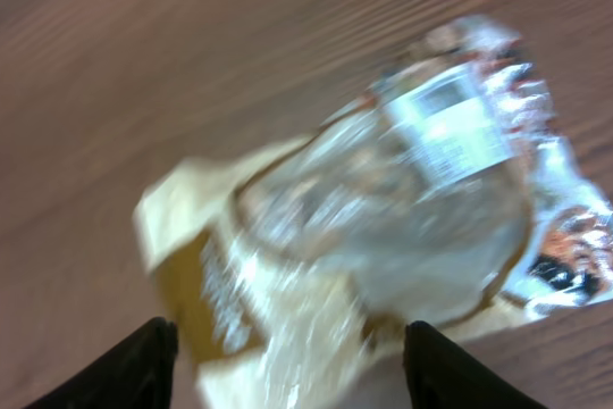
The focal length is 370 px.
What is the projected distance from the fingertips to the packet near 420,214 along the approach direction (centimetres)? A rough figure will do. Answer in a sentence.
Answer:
Moving straight along its axis, the tool tip reaches the level of the packet near 420,214 after 9 centimetres.
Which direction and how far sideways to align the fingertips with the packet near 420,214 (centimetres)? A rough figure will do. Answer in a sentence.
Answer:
Taken left-right from the claw, the packet near 420,214 is located 6 centimetres right.
